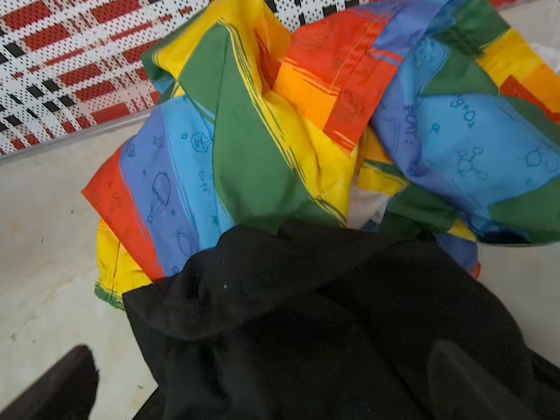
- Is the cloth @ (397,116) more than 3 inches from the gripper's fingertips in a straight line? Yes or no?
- Yes
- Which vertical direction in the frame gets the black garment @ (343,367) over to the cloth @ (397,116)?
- Up
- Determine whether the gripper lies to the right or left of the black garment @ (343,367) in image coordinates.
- Left
